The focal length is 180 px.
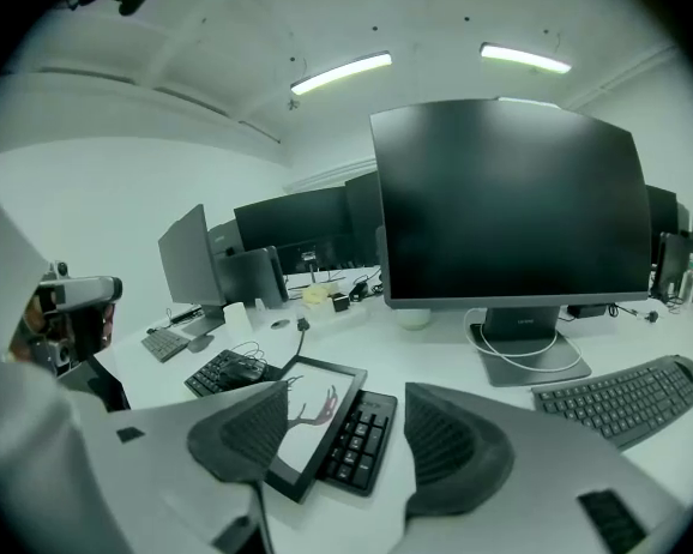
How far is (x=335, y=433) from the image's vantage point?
173 millimetres

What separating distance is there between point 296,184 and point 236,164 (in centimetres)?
114.3

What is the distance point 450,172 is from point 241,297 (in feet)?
2.840

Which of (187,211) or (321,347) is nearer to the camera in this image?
(321,347)

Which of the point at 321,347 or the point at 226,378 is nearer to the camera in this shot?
the point at 226,378

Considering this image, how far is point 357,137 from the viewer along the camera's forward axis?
270.8cm

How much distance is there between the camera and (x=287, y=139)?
10.113 feet

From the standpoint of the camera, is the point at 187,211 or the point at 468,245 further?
the point at 187,211

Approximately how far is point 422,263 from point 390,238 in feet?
0.198

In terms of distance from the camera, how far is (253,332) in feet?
1.782

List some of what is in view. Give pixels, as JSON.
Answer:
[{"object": "big monitor", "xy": [511, 199]}]

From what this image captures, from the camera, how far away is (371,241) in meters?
0.726

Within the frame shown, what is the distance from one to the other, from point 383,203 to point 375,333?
0.310 metres

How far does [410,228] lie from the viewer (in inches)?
9.79

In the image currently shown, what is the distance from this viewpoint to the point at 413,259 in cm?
25.4

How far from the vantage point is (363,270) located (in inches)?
43.00

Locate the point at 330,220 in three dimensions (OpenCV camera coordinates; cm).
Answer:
(-7.6, -26.7, 82.4)

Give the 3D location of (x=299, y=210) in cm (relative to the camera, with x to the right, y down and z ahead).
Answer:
(-21.6, -30.7, 79.3)
